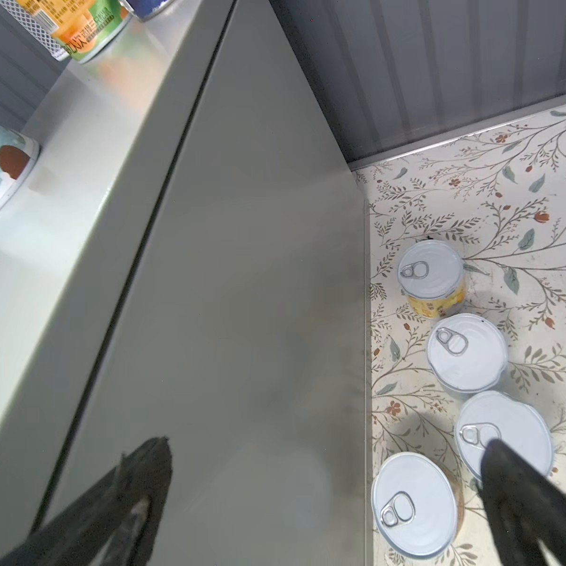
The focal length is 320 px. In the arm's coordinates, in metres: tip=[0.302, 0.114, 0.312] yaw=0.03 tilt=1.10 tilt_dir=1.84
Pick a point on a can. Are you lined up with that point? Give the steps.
Can: pixel (431, 266)
Going straight down, the gripper lands at: (439, 483)
Offset right in the image ≈ 0.032 m, after correcting for the viewing angle (in raw pixels, the point is left of the landing spot)
Offset up in the image ≈ 0.204 m
Image right, in the arm's axes = (cos(yaw), sin(yaw)) = (cos(0.03), sin(0.03)) = (1.000, 0.030)
Image up, in the arm's axes = (-sin(yaw), cos(yaw)) = (-0.030, 1.000)
Move = offset right · image right + offset up · image up = 0.032 · (1.000, 0.030) + 0.204 · (-0.030, 1.000) = (0.026, 0.205) m
Goal = tip + move = (0.302, 0.114) + (0.026, 0.205) = (0.328, 0.319) m
Length of the move = √(0.026² + 0.205²) = 0.207 m
Lined up (within 0.02 m)? 0.207 ≥ 0.02, so no
